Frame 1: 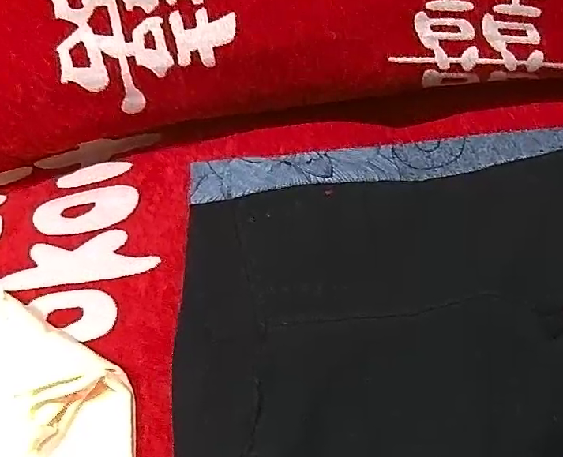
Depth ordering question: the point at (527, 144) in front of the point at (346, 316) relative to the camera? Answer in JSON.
{"estimate": false}
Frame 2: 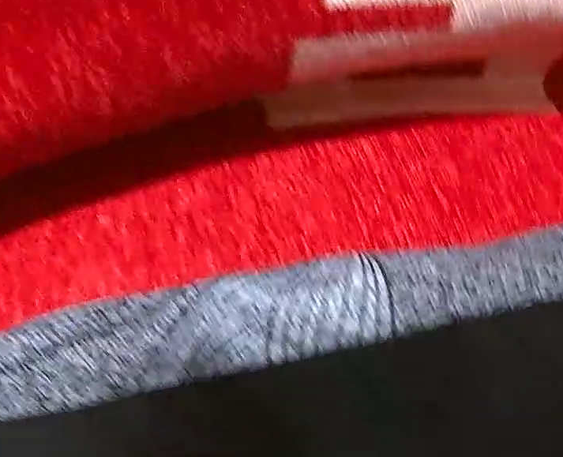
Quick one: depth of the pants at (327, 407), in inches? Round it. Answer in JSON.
{"estimate_in": 5}
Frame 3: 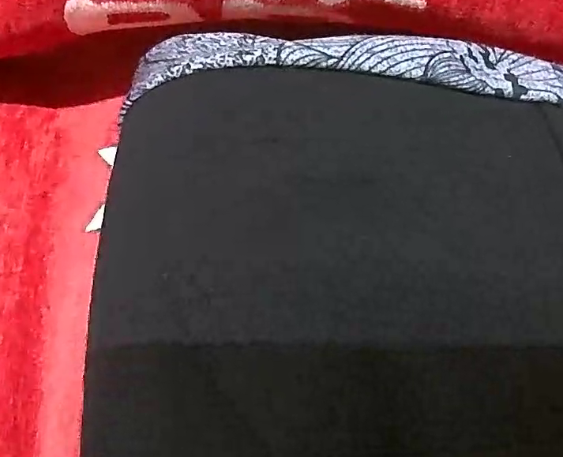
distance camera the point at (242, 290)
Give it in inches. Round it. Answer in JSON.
{"estimate_in": 5}
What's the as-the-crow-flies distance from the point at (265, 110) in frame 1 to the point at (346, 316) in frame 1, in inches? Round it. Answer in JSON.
{"estimate_in": 10}
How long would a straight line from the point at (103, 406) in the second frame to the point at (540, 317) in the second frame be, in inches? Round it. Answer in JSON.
{"estimate_in": 6}
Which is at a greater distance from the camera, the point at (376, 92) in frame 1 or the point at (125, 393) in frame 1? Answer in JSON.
{"estimate": "point at (376, 92) in frame 1"}
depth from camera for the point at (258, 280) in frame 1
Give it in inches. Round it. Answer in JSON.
{"estimate_in": 16}
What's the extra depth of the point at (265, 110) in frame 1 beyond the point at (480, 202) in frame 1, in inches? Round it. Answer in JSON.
{"estimate_in": 3}
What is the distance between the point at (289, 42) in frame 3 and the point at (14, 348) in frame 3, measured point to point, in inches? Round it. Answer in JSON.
{"estimate_in": 7}
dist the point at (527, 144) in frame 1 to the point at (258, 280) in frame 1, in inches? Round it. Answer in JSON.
{"estimate_in": 12}
